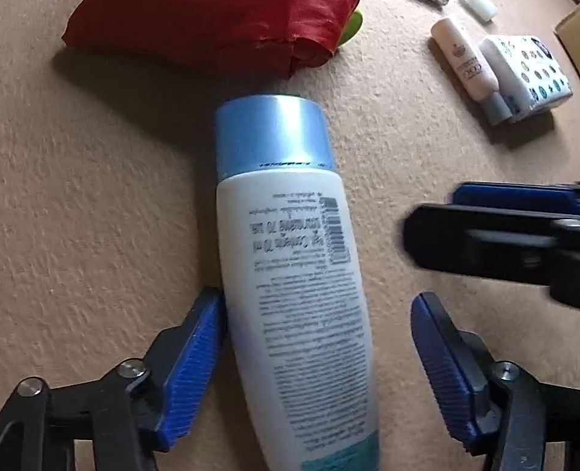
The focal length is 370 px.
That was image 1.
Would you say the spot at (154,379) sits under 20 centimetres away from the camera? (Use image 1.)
yes
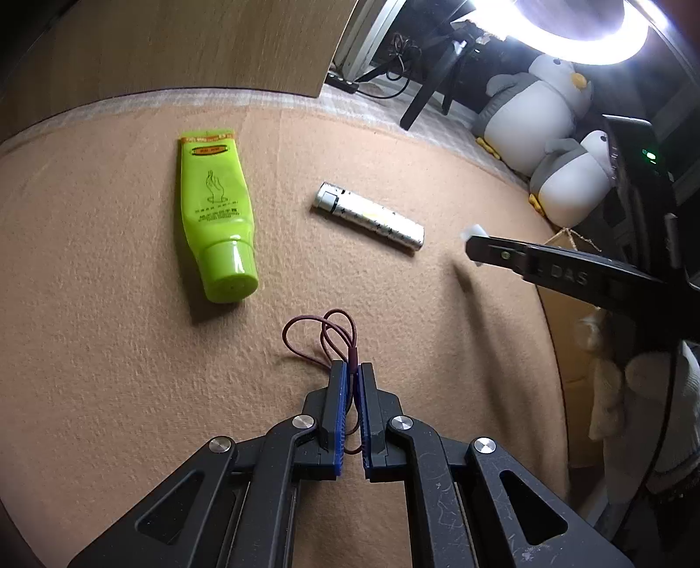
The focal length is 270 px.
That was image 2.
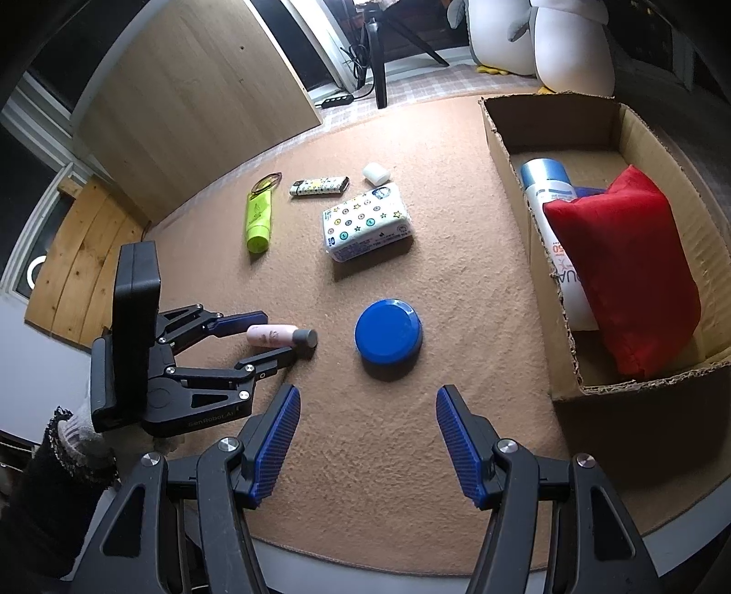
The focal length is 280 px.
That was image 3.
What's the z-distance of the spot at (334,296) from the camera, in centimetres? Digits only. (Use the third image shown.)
24.8
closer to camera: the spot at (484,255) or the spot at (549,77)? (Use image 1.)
spot at (484,255)
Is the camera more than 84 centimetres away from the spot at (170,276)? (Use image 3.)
no
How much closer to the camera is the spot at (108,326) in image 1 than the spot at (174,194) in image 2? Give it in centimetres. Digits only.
2.3
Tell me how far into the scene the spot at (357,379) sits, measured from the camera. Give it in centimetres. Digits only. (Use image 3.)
21.1
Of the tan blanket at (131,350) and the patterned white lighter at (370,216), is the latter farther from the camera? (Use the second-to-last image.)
yes
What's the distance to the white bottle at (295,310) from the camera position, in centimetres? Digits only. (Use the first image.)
10.6
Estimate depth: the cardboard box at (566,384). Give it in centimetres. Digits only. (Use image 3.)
11.6
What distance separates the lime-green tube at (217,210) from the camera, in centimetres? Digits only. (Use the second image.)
13.0
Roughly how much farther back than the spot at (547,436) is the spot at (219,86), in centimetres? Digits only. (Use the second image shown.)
3.0
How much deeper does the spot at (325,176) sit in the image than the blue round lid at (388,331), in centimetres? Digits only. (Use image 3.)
12.2
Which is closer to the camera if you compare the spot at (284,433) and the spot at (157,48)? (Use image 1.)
spot at (284,433)
